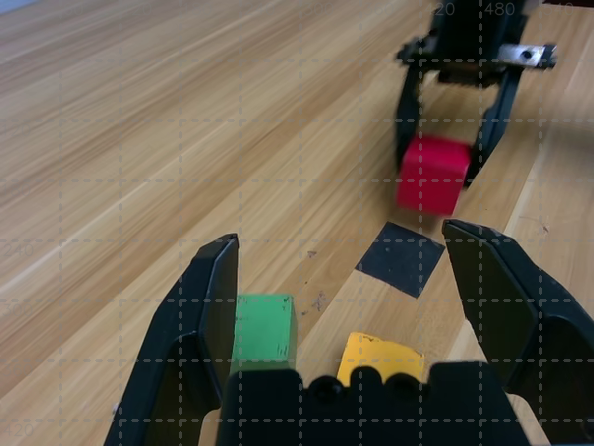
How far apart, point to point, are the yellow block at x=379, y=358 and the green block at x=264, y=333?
0.061 m
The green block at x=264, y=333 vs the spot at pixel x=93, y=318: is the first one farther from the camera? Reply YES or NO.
NO
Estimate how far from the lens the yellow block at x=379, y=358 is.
0.188 m
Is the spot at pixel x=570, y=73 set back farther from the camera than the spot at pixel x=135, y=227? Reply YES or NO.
YES
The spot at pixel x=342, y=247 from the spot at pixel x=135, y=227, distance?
0.175 m
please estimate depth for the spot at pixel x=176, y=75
0.483 m
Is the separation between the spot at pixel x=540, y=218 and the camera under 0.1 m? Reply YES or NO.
NO
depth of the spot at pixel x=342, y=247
0.284 m
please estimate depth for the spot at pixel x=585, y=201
0.296 m
